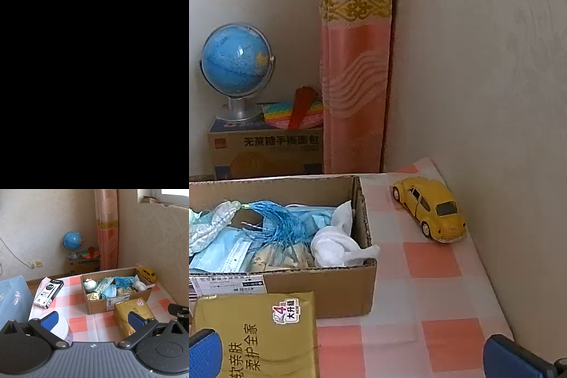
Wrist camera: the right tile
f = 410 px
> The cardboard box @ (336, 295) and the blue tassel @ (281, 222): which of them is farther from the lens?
The blue tassel
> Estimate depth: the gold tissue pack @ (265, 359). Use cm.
25.9 cm
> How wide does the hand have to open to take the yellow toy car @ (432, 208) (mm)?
52 mm
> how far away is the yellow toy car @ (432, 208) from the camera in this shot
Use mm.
445 mm
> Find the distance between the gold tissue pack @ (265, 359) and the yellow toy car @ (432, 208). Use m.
0.262 m
